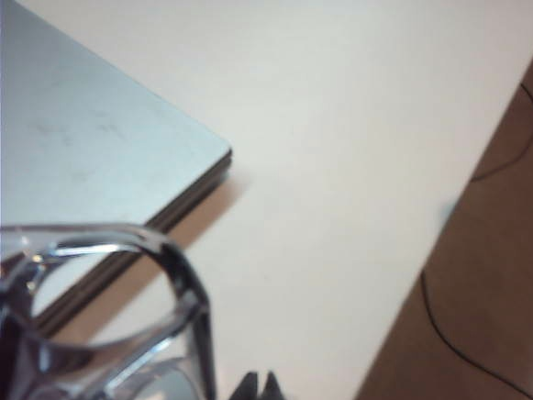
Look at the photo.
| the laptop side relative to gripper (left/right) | left |
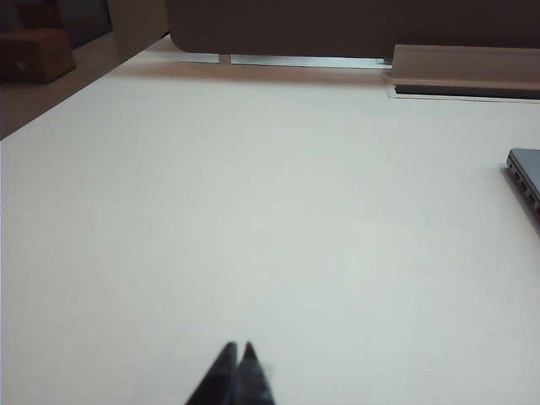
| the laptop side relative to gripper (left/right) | right |
